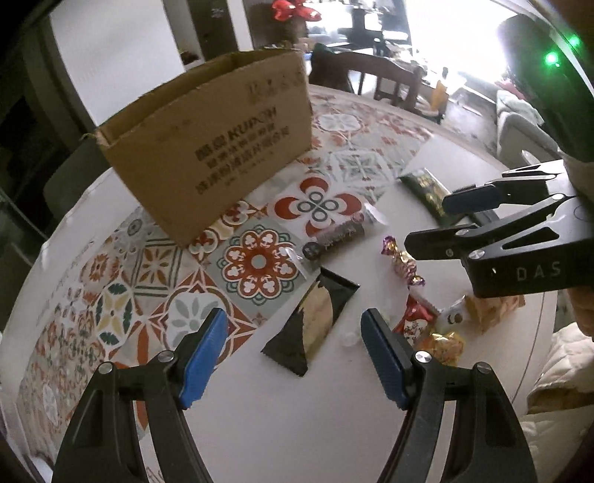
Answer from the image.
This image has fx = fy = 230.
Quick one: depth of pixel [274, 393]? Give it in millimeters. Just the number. 158
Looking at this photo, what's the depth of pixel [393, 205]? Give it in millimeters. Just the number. 237
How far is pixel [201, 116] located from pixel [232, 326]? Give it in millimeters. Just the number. 186
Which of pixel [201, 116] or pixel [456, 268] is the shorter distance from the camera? pixel [201, 116]
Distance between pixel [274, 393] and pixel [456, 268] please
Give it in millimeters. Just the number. 207
